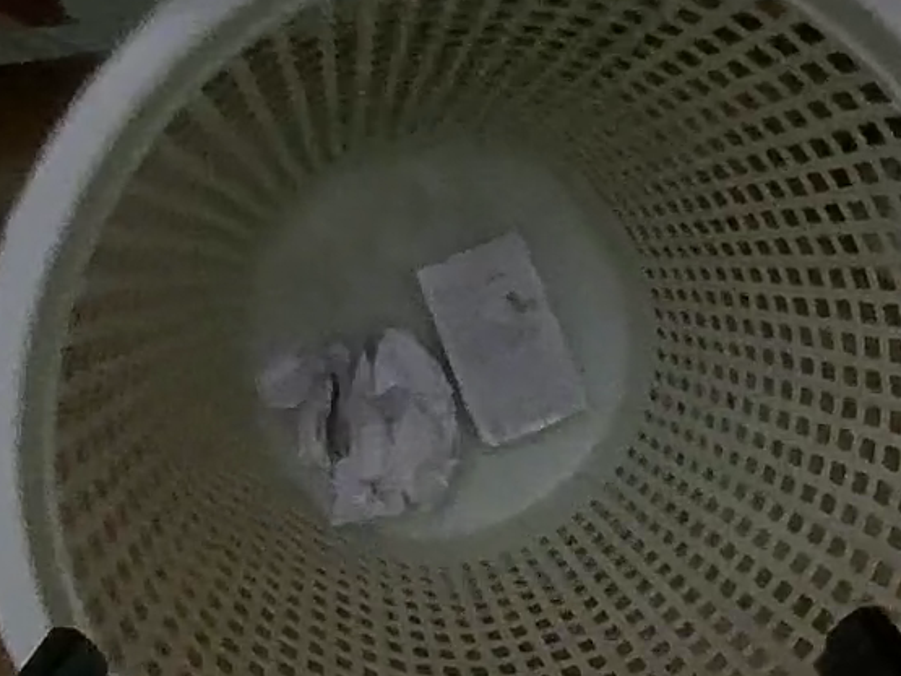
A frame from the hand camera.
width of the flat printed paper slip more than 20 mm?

Yes.

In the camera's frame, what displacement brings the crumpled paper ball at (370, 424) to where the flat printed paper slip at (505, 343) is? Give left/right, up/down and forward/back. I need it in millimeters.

52 mm right, 32 mm up, 22 mm forward.

